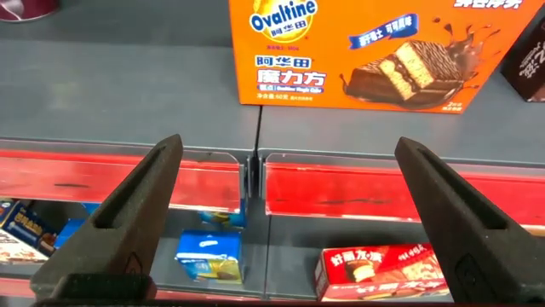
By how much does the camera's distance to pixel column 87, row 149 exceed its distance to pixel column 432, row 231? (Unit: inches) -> 4.2 inches
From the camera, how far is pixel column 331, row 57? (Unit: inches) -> 7.1 inches
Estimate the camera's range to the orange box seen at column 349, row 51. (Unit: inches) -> 6.9 inches
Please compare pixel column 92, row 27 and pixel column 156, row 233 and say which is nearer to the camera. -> Pixel column 156, row 233
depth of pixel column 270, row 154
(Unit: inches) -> 7.4 inches
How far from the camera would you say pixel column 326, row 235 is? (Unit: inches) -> 21.0 inches
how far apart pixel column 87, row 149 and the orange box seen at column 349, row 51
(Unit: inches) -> 7.7 inches
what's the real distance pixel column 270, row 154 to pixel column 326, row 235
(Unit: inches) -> 15.6 inches
